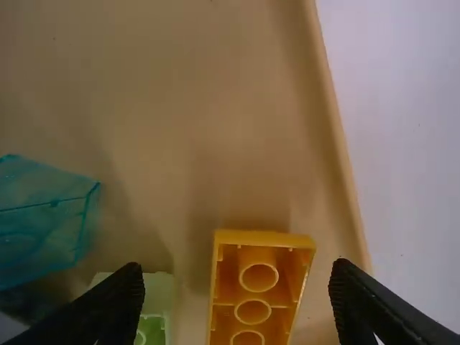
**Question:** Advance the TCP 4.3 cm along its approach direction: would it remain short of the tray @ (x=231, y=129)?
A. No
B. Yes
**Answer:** A. No

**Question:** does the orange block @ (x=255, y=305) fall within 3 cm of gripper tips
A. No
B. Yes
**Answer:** B. Yes

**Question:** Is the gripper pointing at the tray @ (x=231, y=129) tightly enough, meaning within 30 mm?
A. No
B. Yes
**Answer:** A. No

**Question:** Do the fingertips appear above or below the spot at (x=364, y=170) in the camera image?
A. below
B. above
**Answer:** A. below

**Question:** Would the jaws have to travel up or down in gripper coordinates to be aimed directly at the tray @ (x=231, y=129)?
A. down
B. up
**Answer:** B. up

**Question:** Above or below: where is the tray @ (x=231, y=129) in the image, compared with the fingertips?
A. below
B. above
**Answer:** B. above

